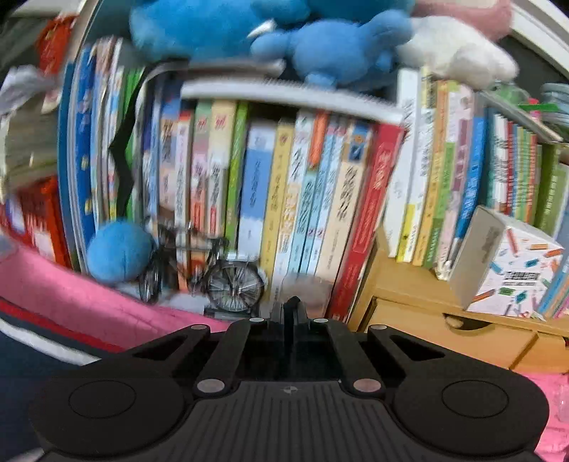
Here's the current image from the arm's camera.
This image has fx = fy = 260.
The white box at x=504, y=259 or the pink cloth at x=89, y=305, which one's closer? white box
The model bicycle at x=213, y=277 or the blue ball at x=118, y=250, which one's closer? blue ball
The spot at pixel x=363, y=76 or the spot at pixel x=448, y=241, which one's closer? spot at pixel x=363, y=76
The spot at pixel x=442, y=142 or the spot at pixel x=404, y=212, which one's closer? spot at pixel x=442, y=142
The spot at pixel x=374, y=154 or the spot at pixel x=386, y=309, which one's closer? spot at pixel x=374, y=154
